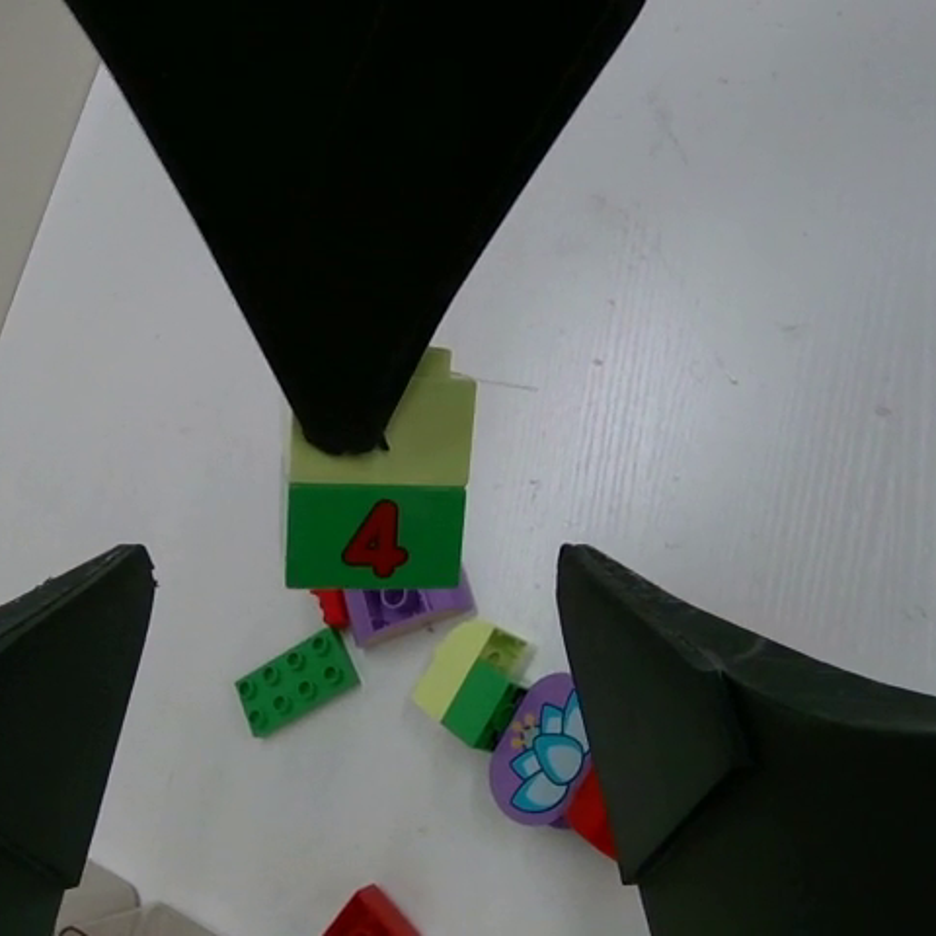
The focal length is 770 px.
**Question:** Does the green lego at (314, 671) have a width larger than 5 cm?
**Answer:** No.

**Question:** Direction check: does moving the yellow-green lego at (474, 642) to the green lego at (314, 671) mean going left or right in the image?
**Answer:** Left.

